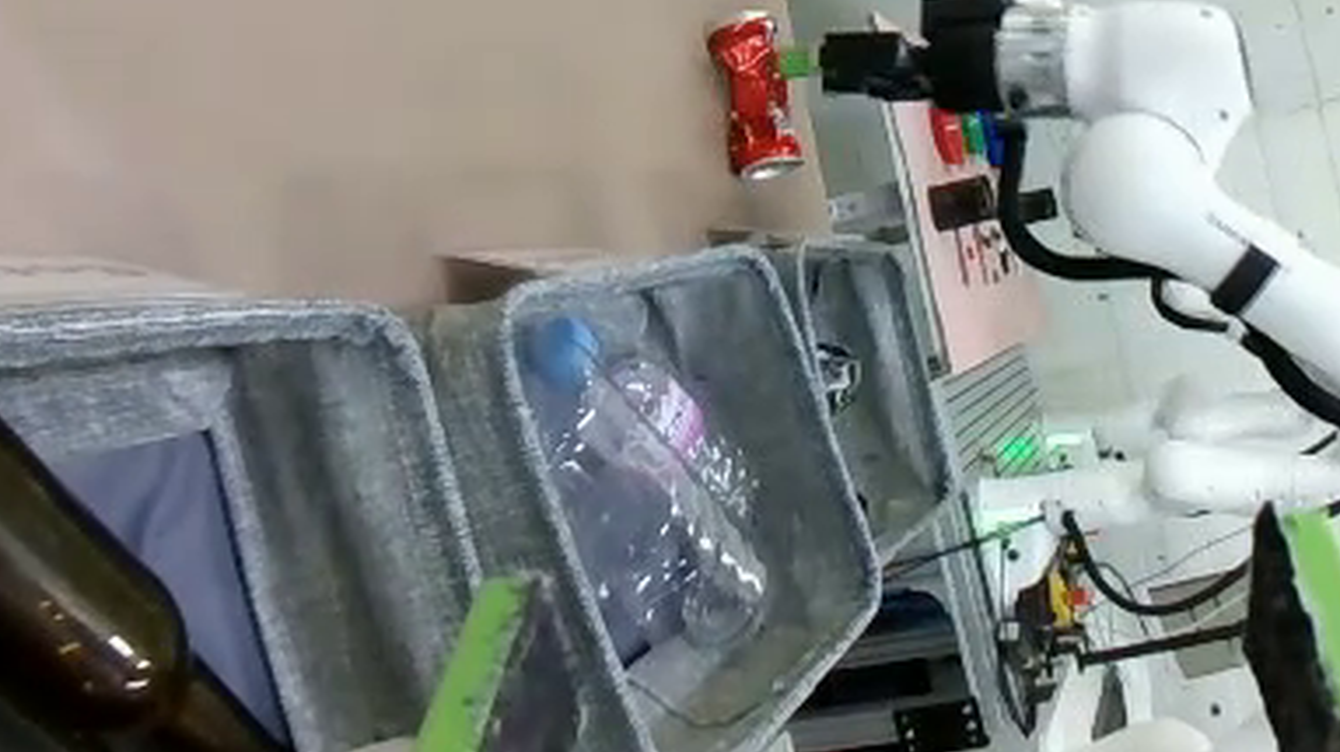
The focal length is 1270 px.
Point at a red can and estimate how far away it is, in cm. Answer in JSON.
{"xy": [760, 131], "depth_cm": 97.3}
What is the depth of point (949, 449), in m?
1.077
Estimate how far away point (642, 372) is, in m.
0.647
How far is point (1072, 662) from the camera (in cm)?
254.9
